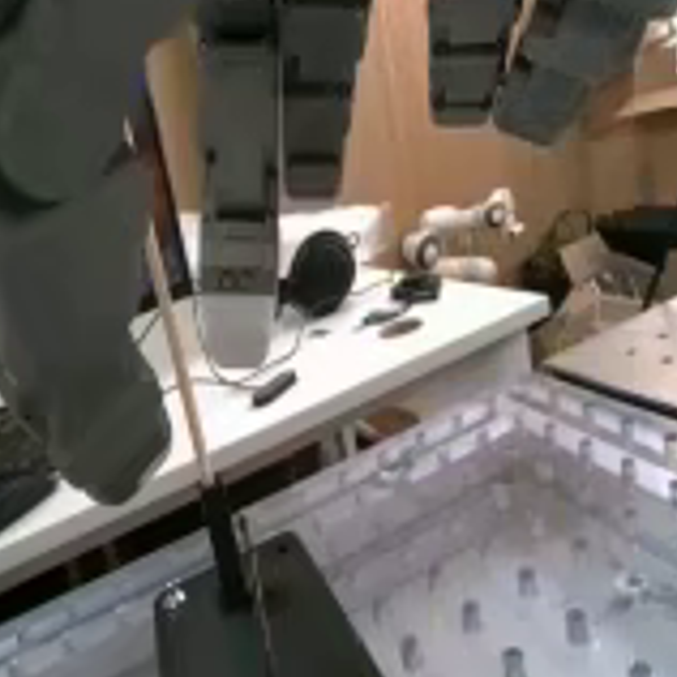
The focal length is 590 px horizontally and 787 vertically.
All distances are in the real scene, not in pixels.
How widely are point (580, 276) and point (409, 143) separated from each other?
86.6cm

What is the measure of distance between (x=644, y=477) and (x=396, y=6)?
104.85 inches

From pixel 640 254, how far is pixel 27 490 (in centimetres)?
226.7

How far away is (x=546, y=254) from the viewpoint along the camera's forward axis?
3.047 m

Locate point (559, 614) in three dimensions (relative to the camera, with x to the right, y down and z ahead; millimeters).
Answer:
(75, 71, 204)

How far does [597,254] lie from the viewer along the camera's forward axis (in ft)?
8.161

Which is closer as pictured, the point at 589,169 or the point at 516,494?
the point at 516,494

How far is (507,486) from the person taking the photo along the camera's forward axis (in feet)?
0.919

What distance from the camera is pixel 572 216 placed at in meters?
3.145

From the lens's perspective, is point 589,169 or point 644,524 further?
point 589,169

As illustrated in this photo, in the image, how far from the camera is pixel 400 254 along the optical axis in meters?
2.765

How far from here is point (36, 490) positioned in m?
0.588

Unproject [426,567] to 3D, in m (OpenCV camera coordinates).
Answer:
(0.036, 0.071, 0.244)

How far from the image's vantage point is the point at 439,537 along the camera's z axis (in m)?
0.259

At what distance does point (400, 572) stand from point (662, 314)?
0.265 m

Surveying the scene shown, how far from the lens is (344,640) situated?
0.203 metres

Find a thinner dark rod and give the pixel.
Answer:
(259, 606)

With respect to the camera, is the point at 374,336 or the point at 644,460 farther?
the point at 374,336
